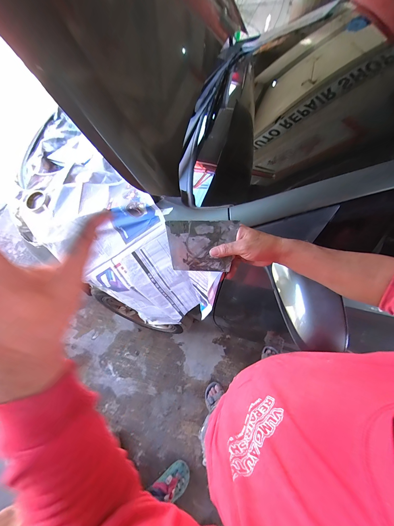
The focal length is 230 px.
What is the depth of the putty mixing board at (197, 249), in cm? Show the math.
Edge pixels: (165, 226), (240, 226)
Actual size ≈ 14.7 cm
Apparent size = 240 − 165 = 75 px
Distance from the camera = focal length × actual size ÷ apparent size = 230 × 14.7 ÷ 75 = 45.1 cm
